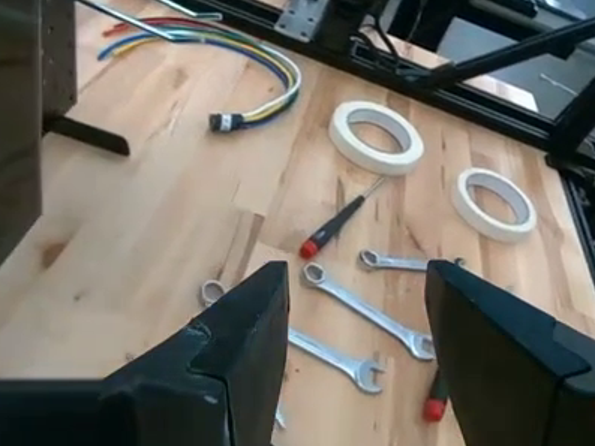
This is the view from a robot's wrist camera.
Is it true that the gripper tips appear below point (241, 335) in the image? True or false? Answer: false
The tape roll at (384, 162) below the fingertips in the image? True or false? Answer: false
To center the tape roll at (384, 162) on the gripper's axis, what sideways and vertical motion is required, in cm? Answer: right: 6.2 centimetres, down: 8.7 centimetres
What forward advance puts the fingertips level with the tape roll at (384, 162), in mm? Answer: roughly 425 millimetres
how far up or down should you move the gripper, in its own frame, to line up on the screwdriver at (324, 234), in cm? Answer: down: 12.1 centimetres
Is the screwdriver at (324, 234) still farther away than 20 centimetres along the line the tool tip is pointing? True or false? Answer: true
